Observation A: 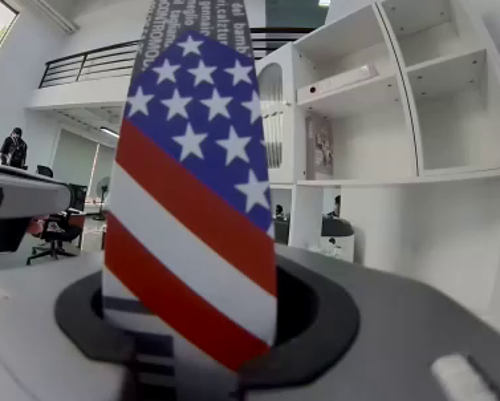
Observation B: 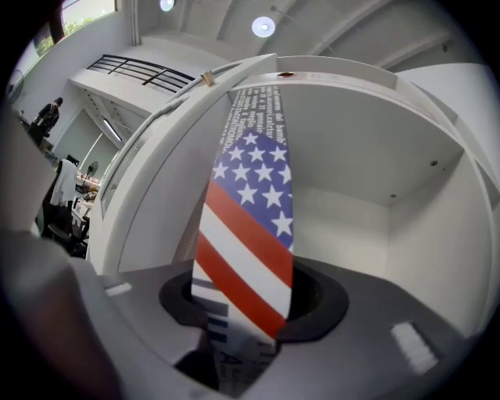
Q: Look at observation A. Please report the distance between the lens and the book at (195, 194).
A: 0.06 m
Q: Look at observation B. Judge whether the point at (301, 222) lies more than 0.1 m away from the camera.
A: Yes
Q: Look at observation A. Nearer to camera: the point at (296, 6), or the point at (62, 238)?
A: The point at (62, 238)
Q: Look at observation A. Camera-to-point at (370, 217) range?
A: 1.48 m
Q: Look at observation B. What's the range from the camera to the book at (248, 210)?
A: 0.06 m
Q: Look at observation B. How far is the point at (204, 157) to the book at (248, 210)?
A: 0.13 m
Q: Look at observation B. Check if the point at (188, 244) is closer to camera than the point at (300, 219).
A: Yes
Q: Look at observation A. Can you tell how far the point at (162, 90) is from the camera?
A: 0.06 m
